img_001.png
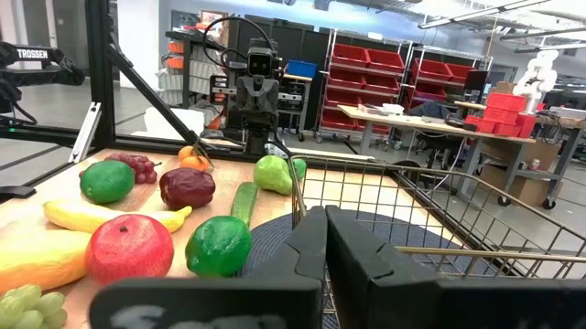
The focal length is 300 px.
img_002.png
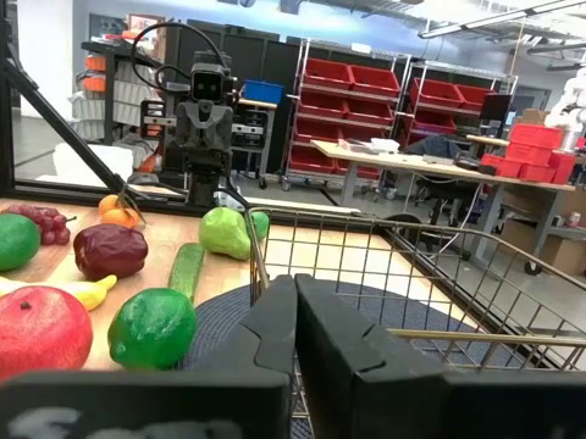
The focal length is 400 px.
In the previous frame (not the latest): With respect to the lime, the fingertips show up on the right side of the frame.
